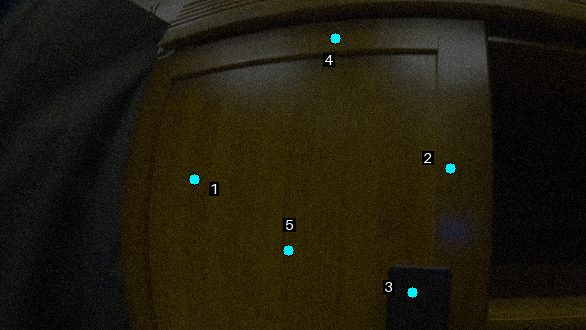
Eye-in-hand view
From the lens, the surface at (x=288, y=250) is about 19 cm away.
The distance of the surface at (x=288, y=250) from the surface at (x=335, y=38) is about 16 cm.
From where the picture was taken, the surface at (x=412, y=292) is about 13 cm away.
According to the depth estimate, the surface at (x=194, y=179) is 23 cm from the camera.
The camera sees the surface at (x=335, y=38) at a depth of 21 cm.
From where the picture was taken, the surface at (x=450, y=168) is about 17 cm away.
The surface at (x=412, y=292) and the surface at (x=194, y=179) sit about 17 cm from each other.
